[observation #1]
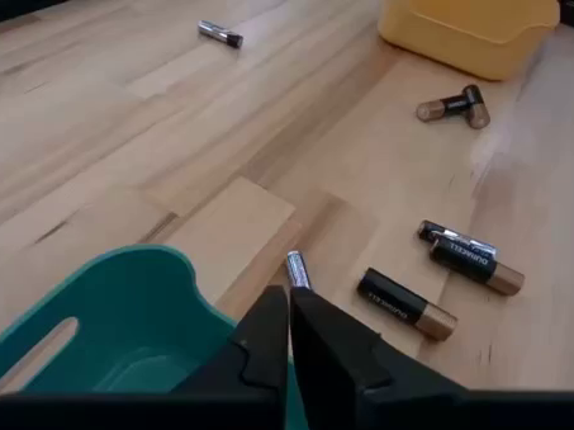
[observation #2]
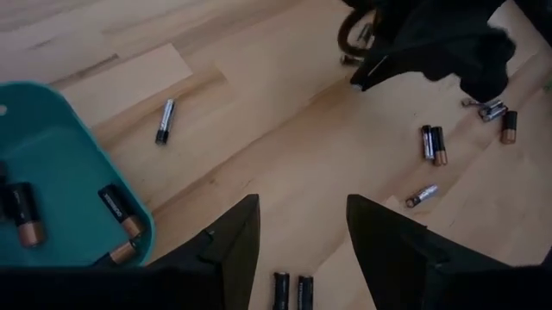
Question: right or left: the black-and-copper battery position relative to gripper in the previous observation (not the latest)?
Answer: right

